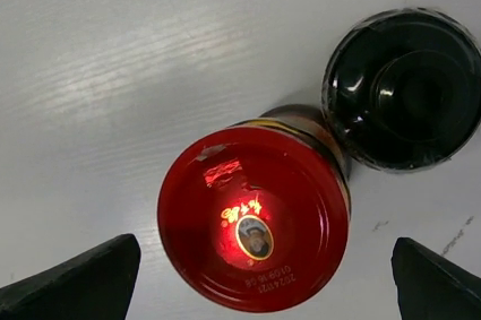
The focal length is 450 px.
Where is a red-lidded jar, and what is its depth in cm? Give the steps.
Pixel: (254, 205)
Endpoints: (227, 129), (294, 304)
Apparent size = sqrt((294 - 227)^2 + (304 - 129)^2) = 187 px
True size ≈ 6.2 cm
Distance from the camera = focal length * true size / apparent size = 450 * 6.2 / 187 = 14.9 cm
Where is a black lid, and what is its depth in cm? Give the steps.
Pixel: (404, 83)
Endpoints: (405, 10), (405, 170)
Apparent size = 170 - 10 = 160 px
True size ≈ 5.4 cm
Distance from the camera = focal length * true size / apparent size = 450 * 5.4 / 160 = 15.2 cm
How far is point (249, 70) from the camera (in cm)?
26.4
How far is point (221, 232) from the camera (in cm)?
14.9
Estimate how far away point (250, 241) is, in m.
0.147
